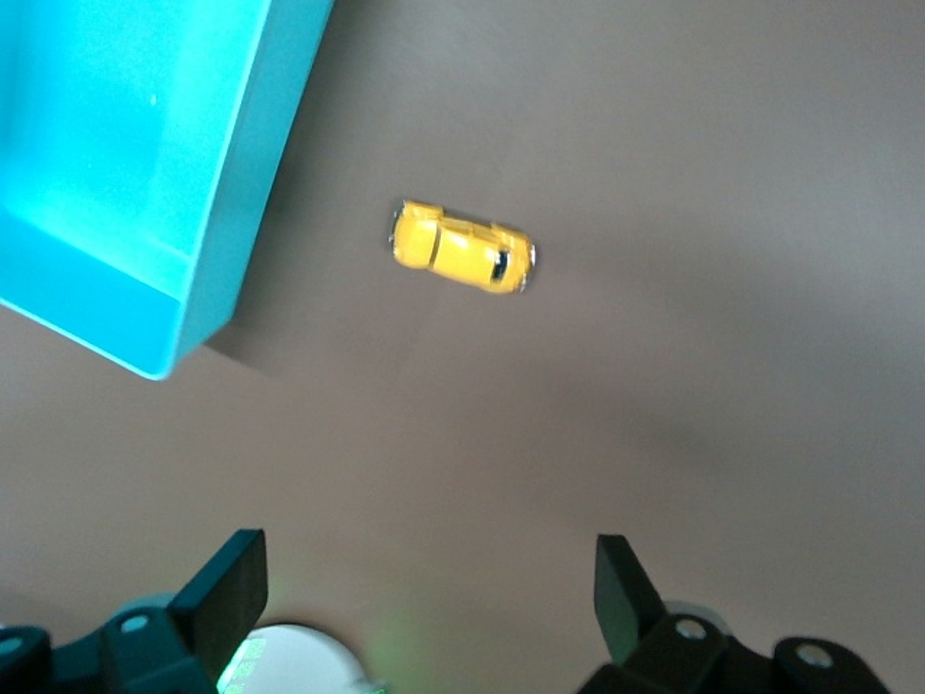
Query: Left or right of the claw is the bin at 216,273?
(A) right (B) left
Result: (B) left
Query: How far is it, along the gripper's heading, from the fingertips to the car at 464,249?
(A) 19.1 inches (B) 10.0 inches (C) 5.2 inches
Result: (B) 10.0 inches
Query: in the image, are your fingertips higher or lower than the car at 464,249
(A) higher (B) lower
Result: (B) lower
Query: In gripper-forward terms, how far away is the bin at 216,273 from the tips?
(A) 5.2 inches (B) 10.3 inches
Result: (B) 10.3 inches
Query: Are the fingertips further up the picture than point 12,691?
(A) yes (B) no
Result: (A) yes
